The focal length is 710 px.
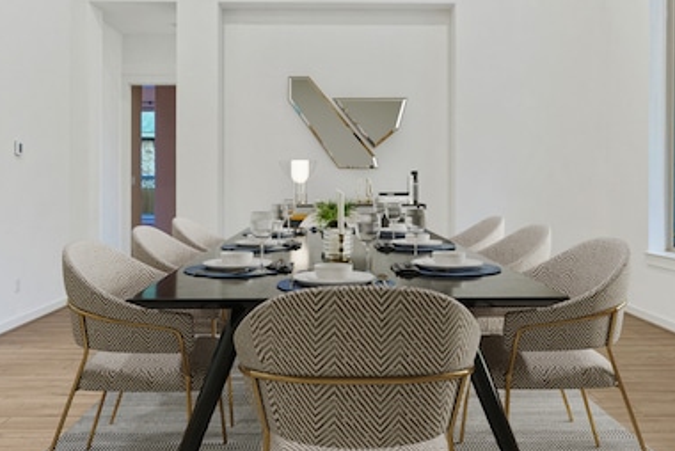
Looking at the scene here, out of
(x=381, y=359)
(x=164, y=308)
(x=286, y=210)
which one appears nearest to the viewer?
(x=381, y=359)

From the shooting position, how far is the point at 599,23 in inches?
235

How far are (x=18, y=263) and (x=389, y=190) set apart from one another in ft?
10.0

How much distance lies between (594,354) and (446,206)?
3.91 metres

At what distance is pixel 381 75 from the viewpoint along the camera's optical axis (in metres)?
6.21

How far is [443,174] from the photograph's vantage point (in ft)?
20.6

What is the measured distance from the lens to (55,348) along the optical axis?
4.29 meters

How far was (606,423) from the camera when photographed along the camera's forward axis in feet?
9.57

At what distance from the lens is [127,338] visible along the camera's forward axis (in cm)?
212

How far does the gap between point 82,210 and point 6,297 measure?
1.39 meters

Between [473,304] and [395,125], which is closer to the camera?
[473,304]

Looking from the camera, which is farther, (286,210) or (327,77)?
(327,77)

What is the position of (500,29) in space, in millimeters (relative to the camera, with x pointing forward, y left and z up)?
(5938, -1374, 1659)

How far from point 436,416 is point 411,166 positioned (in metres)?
4.93

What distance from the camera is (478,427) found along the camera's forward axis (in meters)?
2.91

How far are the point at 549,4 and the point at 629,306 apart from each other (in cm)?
256

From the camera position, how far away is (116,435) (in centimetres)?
280

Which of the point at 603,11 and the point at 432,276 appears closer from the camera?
the point at 432,276

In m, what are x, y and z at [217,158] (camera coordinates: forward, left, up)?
(5.94, 1.00, 0.56)

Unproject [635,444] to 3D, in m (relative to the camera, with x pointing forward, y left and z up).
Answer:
(2.69, -1.10, -0.81)

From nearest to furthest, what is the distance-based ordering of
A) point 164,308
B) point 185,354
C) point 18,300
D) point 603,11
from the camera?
point 164,308 → point 185,354 → point 18,300 → point 603,11

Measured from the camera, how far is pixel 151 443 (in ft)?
8.94

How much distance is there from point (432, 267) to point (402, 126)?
4.17 metres
